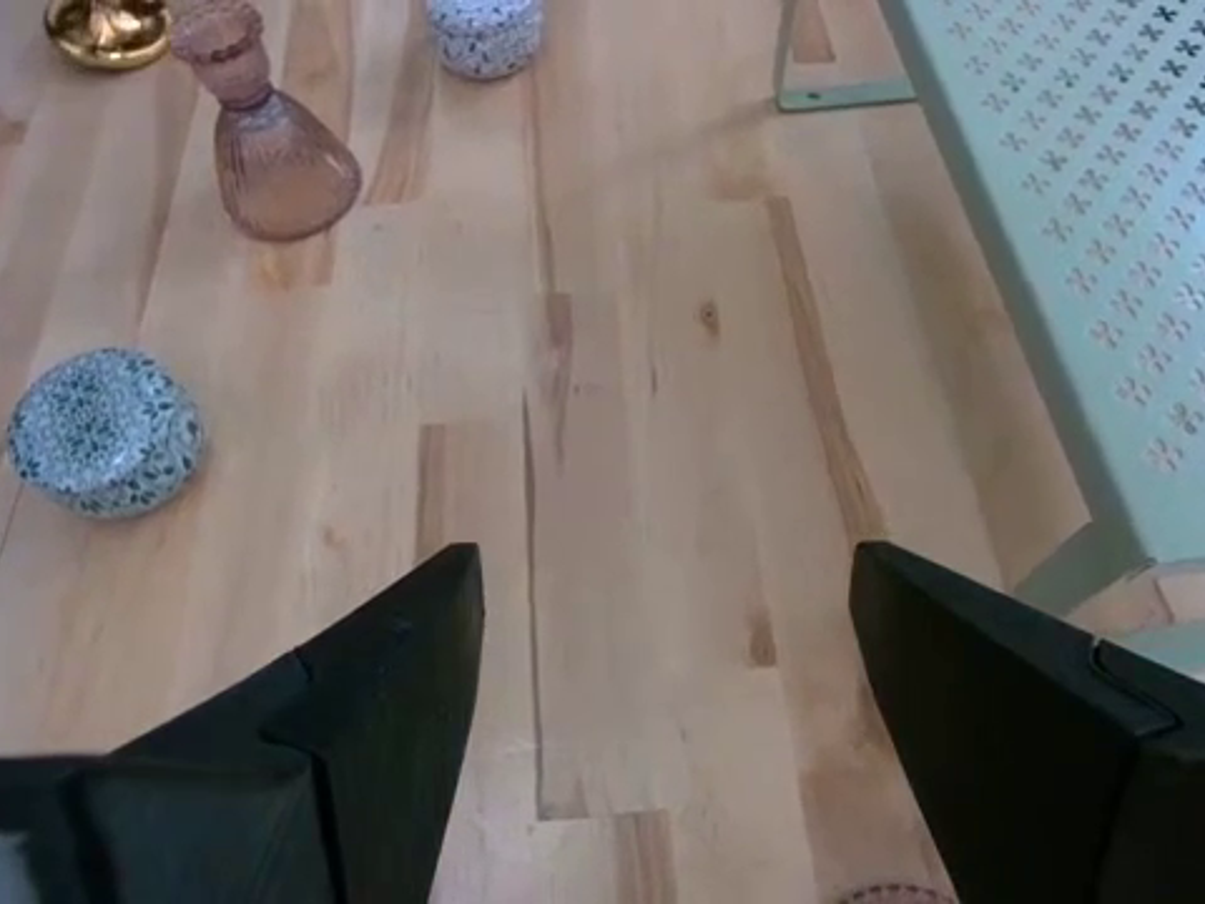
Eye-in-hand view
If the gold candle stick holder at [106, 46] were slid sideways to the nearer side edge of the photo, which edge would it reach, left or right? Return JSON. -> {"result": "left"}
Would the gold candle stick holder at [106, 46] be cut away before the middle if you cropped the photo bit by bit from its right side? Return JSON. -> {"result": "no"}
